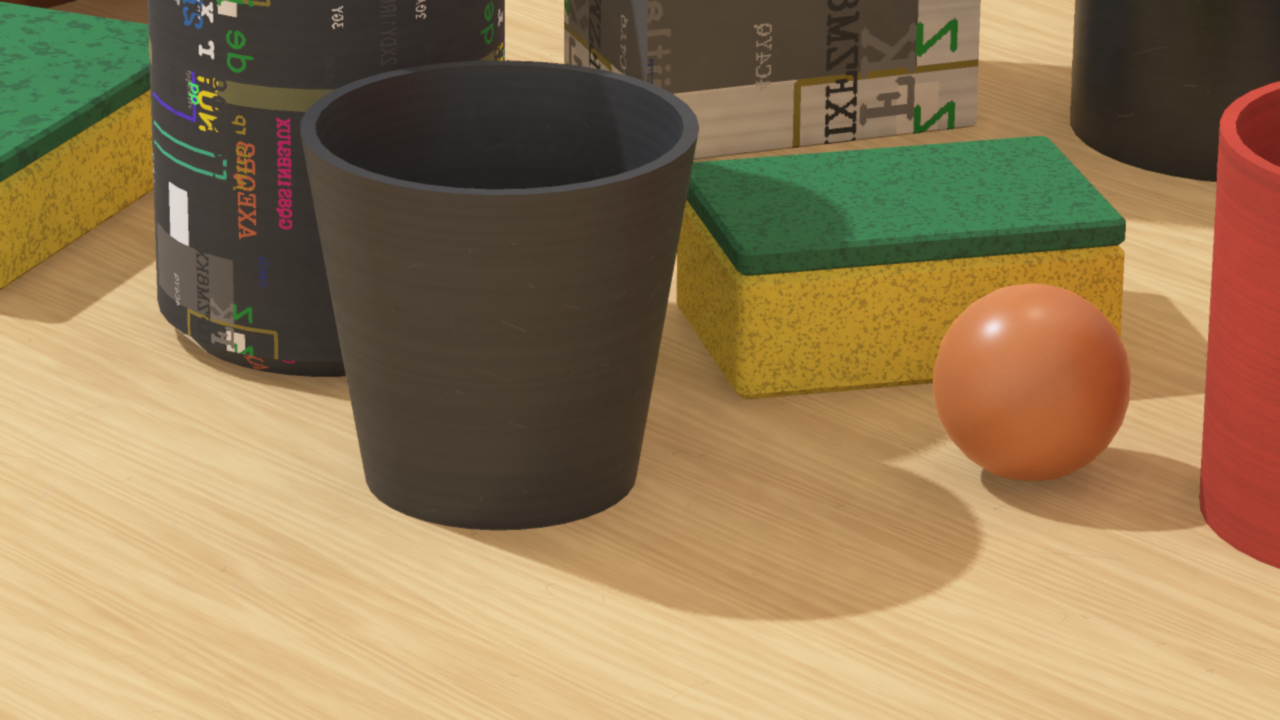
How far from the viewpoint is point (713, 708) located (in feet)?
2.94

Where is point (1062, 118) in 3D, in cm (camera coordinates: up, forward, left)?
(5.9, 119.5, -10.3)

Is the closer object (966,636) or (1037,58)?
(966,636)

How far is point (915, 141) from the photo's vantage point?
1.18 m

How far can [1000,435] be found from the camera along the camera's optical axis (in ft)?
3.19

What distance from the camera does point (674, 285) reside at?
3.579 ft

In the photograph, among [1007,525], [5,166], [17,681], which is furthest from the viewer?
[5,166]

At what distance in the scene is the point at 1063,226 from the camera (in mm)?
1032

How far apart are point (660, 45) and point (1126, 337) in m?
0.15

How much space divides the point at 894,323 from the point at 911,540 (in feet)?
0.25

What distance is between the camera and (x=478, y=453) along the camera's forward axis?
0.96 metres

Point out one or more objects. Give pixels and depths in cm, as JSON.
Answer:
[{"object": "sponge", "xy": [880, 256], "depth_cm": 102.3}]

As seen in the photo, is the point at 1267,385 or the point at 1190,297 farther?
the point at 1190,297

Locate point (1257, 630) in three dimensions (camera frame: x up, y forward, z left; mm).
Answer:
(-51, 929, -117)

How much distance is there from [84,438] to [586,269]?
0.13 meters

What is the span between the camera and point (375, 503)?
98.0 centimetres

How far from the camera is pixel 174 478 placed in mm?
991

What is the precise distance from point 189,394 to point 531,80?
10.2 cm
